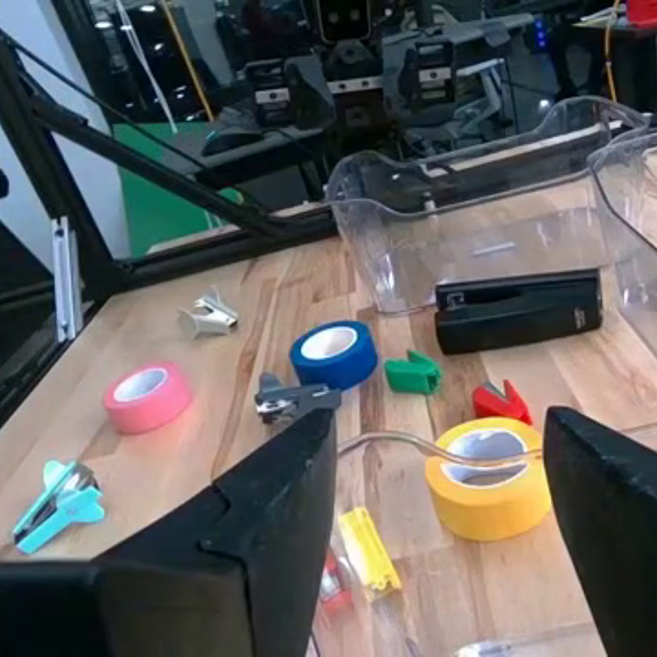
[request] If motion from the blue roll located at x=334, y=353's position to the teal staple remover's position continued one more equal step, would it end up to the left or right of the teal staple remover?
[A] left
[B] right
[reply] [A]
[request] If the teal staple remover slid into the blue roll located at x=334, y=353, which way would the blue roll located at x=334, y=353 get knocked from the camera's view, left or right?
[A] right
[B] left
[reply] [A]
